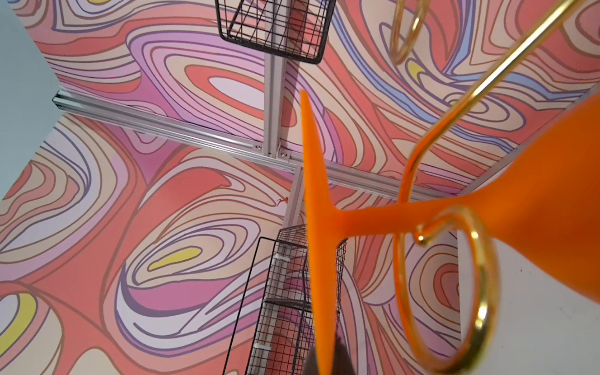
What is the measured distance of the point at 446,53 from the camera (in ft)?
1.448

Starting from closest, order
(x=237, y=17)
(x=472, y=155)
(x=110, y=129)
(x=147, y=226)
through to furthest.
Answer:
(x=237, y=17) < (x=472, y=155) < (x=147, y=226) < (x=110, y=129)

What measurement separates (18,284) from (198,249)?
304 mm

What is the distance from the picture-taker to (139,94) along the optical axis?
2.272ft

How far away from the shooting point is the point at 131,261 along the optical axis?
2.049 ft

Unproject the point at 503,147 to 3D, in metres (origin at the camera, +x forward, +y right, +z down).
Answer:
(0.555, 0.396, -0.072)

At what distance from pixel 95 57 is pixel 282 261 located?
52.8 centimetres

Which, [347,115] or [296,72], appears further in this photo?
[347,115]

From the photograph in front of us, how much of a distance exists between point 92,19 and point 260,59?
0.978ft

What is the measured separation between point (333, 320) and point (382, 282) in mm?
633

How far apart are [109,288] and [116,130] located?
0.336 m

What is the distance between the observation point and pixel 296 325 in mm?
598

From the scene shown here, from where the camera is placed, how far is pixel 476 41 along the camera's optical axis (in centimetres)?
41.5

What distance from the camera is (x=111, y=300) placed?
0.593 meters

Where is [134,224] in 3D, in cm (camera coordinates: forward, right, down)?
(65.6, -33.5, 7.2)

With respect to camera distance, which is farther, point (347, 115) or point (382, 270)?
point (382, 270)

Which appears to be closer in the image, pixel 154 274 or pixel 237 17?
pixel 237 17

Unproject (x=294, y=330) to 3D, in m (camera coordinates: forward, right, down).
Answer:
(0.593, -0.008, 0.260)

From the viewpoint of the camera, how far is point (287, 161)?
72.8 cm

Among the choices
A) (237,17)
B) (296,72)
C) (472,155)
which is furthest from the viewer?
(472,155)

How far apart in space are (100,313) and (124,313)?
0.133 ft

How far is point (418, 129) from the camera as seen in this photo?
583 mm

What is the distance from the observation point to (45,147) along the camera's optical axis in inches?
27.86
